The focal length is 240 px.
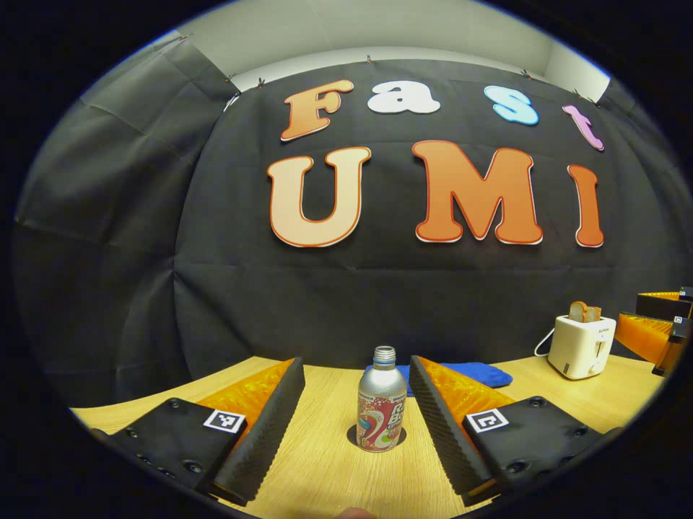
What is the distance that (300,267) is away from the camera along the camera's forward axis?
0.570 m

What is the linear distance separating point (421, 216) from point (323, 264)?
0.270m

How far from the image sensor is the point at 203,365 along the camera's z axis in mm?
574

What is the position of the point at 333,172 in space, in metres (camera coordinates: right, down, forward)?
(-0.037, -0.264, 0.577)

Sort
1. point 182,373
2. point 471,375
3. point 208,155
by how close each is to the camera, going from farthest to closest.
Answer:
point 208,155 → point 182,373 → point 471,375

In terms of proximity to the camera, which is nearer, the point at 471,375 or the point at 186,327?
the point at 471,375

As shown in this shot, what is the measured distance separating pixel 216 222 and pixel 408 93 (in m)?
0.790

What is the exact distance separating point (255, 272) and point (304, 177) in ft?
1.054

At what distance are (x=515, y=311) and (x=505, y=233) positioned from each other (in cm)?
24.0

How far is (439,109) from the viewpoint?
1.749 ft

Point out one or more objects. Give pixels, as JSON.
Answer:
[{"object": "drink bottle", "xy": [381, 409]}, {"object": "white toaster", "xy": [582, 346]}]

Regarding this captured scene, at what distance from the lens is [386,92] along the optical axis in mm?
575

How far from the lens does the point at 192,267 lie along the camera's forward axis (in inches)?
24.06

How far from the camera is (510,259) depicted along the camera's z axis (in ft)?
1.575

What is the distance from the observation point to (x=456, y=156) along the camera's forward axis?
50.6 cm

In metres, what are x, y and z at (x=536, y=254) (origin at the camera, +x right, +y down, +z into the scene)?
(0.514, -0.019, 0.470)

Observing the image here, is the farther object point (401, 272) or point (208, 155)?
point (208, 155)

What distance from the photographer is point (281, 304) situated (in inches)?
22.71
